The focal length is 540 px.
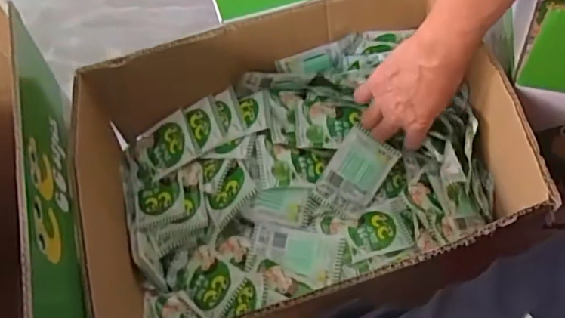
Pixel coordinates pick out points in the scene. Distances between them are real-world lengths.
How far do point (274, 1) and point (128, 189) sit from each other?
286 millimetres

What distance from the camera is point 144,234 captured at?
651mm

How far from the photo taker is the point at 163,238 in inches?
25.43

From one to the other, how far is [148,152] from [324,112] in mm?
218

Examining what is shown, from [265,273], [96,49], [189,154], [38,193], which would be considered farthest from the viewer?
[96,49]

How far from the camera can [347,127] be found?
2.106 feet

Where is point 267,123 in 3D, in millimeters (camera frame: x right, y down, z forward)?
(-16, -41, 624)

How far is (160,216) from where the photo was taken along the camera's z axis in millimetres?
646

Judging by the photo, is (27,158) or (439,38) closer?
(27,158)

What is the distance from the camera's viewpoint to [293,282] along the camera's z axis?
1.883ft

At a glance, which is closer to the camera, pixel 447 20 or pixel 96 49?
pixel 447 20

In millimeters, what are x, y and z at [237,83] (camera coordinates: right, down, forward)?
(-52, -91, 655)

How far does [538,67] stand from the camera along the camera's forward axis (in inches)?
18.64

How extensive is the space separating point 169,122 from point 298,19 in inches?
7.86

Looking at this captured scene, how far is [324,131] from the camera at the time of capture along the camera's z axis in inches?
24.95

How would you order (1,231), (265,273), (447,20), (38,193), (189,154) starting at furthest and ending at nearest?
(1,231), (189,154), (265,273), (447,20), (38,193)

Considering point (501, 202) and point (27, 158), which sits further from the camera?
point (501, 202)

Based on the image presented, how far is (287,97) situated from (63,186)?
0.925 ft

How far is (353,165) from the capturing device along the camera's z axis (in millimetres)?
624

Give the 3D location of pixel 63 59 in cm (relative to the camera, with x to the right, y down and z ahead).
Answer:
(-41.1, -18.9, 107.6)

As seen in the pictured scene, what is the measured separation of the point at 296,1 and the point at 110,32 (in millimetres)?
665

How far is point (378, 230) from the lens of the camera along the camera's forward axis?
0.599 m

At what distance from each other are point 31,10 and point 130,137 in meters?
0.653
